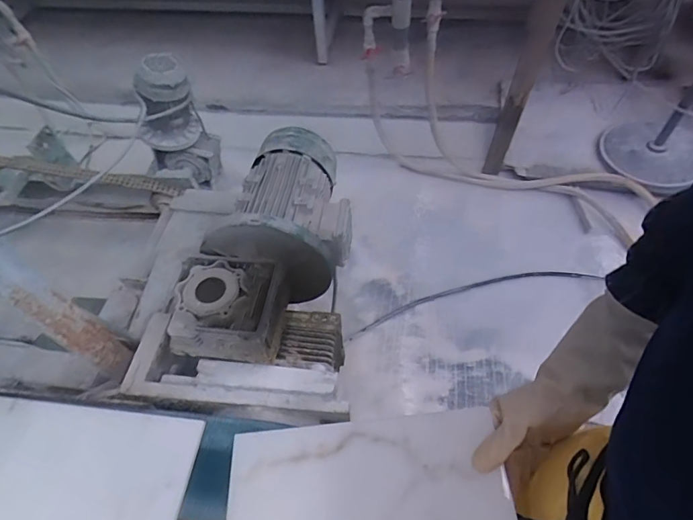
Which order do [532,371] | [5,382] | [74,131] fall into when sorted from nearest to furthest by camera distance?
[5,382]
[532,371]
[74,131]

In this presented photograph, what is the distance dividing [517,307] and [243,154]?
1.278 metres

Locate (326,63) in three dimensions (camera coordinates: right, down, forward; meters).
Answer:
(-0.093, -0.925, 2.010)

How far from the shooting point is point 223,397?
59.1cm

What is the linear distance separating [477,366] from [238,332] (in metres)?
0.998

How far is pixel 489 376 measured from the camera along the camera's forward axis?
4.290 ft

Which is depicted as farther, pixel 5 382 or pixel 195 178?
pixel 195 178

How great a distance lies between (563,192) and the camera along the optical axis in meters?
1.649

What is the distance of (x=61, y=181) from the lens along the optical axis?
5.002 ft

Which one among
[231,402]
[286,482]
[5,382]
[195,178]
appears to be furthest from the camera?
[195,178]

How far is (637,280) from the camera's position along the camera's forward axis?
393mm

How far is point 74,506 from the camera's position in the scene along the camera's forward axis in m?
0.495

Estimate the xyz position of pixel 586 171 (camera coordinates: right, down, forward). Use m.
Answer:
(0.948, -0.349, 1.685)

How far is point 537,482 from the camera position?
451 millimetres

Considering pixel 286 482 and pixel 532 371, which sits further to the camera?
pixel 532 371

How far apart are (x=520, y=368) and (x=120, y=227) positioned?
1.491 meters

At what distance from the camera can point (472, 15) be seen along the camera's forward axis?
2.189 metres

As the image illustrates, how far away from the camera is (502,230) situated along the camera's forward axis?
162.3 centimetres

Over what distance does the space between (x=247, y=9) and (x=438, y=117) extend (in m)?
0.953

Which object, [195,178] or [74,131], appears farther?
[74,131]

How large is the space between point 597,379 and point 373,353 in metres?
0.969

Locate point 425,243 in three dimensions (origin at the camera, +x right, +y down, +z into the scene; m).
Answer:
(0.300, -0.063, 1.622)

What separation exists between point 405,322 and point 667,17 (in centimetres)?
116.2
